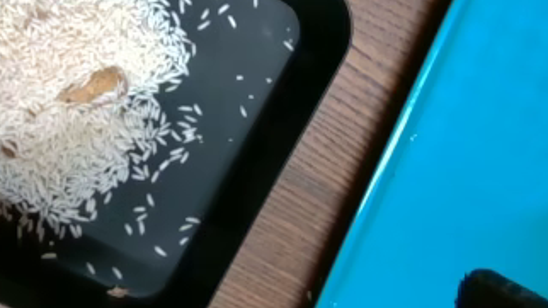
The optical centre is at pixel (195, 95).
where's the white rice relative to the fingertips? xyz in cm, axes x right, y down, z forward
-6.4, -4.6, 15.3
